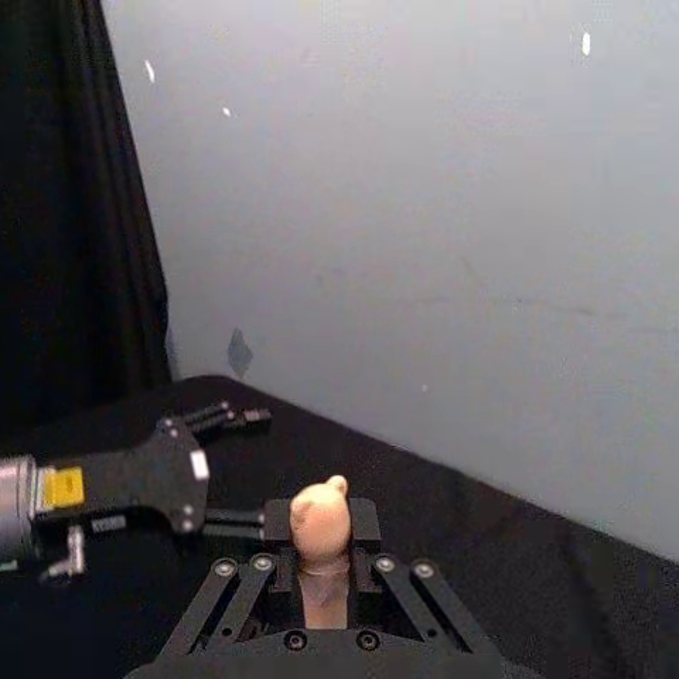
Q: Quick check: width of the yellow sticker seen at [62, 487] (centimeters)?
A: Around 2.1 centimeters across.
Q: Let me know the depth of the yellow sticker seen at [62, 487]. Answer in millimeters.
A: Looks like 313 millimeters.
